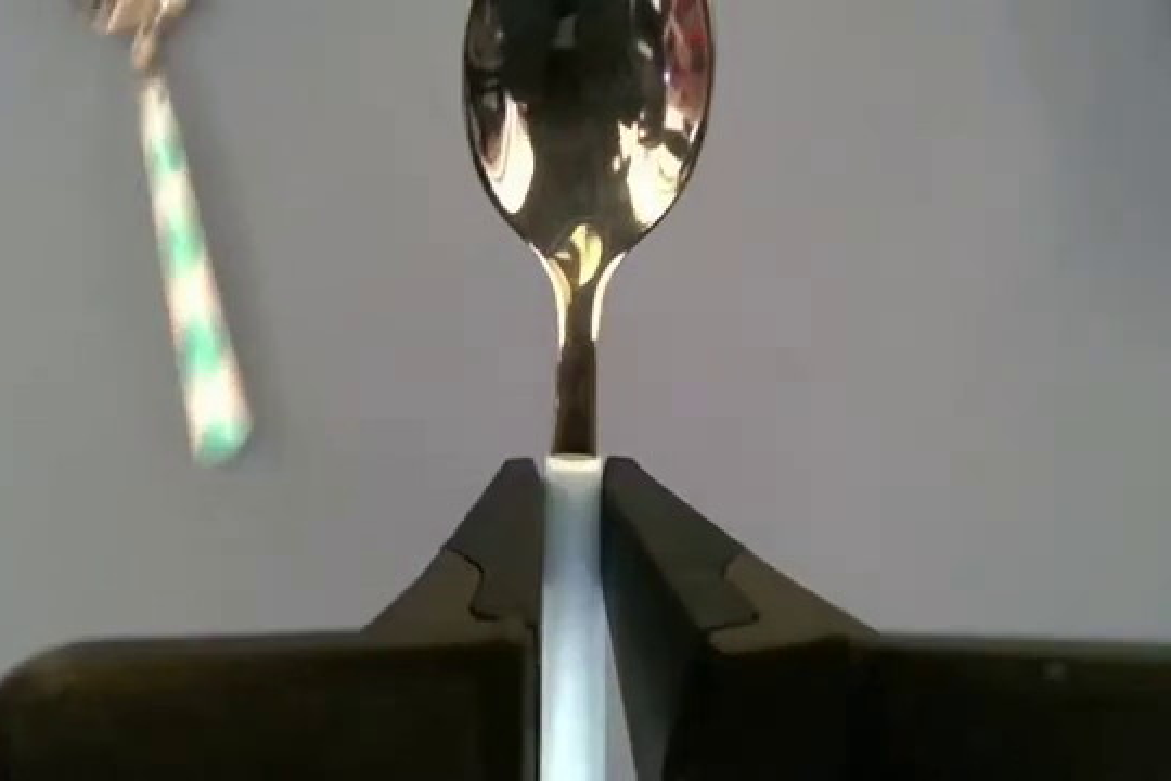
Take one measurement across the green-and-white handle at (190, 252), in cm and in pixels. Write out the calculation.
True size ≈ 12.1 cm
Endpoints: (160, 75), (225, 457)
Apparent size = √((225 - 160)² + (457 - 75)²) = 387 px
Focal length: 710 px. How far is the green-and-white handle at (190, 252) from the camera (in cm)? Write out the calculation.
Depth = focal length × true size / apparent size = 710 × 12.1 / 387 = 22.2 cm
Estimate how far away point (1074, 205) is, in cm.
22.8
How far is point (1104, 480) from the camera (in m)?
0.21
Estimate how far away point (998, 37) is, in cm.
23.5
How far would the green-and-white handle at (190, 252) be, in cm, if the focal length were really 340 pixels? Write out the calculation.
Depth = focal length × true size / apparent size = 340 × 12.1 / 387 = 10.6 cm
